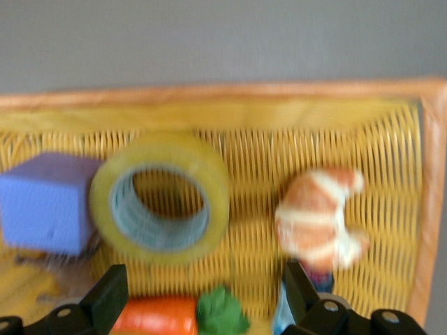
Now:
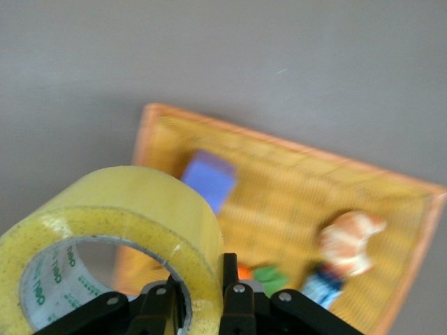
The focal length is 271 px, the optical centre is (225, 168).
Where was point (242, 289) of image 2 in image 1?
on the gripper
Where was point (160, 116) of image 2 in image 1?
out of view
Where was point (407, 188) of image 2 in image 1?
[378, 101]
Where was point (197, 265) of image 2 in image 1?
moved
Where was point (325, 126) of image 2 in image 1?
[219, 50]
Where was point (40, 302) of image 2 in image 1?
out of view
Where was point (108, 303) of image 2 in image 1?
on the gripper
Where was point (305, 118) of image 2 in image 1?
[184, 48]
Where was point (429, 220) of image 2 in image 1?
[435, 143]
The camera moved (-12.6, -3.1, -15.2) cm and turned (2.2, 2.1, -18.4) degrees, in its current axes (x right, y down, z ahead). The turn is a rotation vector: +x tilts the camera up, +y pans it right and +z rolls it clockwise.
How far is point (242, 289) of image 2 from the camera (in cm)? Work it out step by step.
Match in image 1: it moves with the camera, so can't triangulate
Depth by eye ≈ 11.6 cm
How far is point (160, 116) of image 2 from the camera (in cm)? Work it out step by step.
Match in image 1: out of view, so can't triangulate
Depth by eye ≈ 33.6 cm
